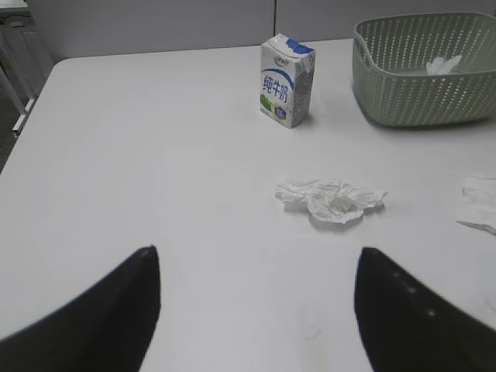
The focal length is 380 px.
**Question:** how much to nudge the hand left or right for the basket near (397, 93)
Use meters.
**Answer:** right by 0.176 meters

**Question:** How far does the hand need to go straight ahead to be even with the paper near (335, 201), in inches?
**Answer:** about 11.3 inches

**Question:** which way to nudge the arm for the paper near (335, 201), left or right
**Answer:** right

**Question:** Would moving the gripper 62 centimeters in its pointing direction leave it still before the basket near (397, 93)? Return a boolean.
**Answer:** false

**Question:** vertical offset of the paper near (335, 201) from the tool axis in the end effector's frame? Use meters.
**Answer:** down by 0.105 meters

